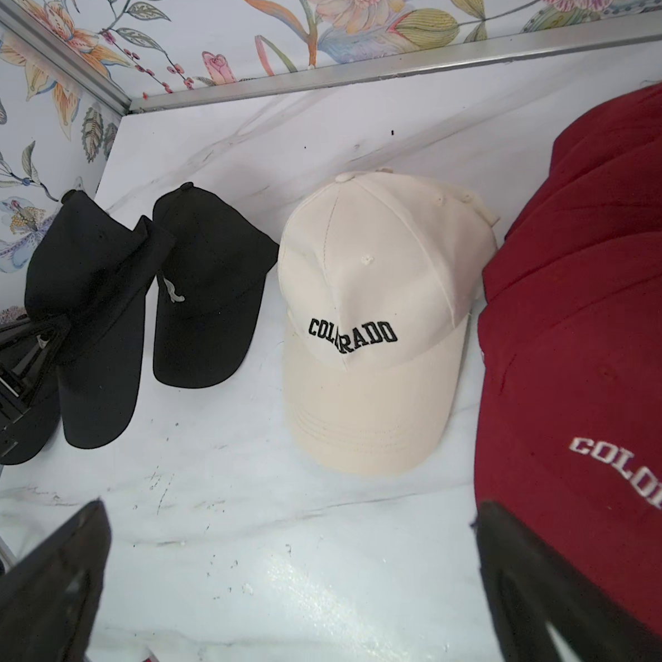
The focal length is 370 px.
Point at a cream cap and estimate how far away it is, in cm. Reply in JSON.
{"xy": [371, 294], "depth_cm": 27.5}
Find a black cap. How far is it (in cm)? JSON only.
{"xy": [92, 269], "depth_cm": 30.9}
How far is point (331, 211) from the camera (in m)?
0.275
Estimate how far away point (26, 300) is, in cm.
32.3
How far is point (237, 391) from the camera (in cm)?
42.8
